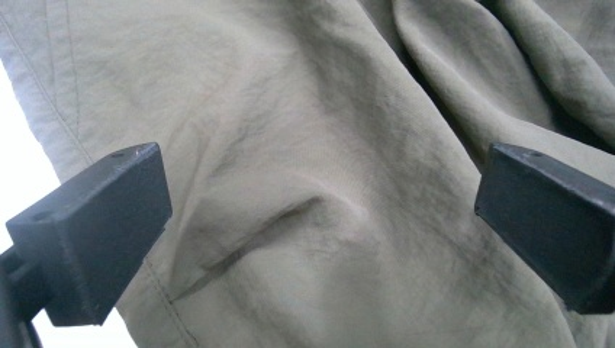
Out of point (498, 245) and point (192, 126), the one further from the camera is point (192, 126).
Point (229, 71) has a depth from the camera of 16 centimetres.
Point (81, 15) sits 16 centimetres from the camera.
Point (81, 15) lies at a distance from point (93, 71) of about 4 centimetres.
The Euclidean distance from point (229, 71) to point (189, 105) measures 3 centimetres.
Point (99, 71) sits 14 centimetres from the camera.
